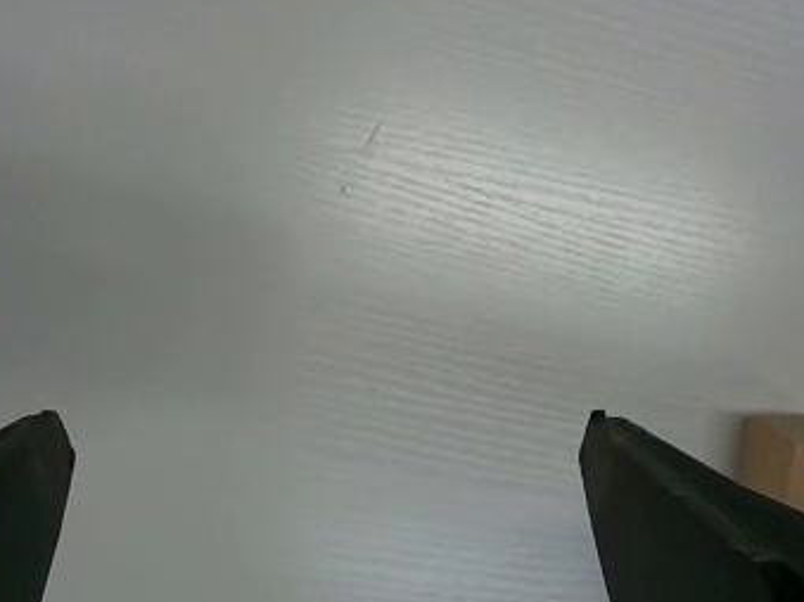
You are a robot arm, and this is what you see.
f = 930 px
If the gripper moves 6 cm straight forward, do its fingertips overshoot the position level with the plain cube near (798, 458)? no
Which side of the jaws is the plain cube near (798, 458) on in the picture, left or right? right
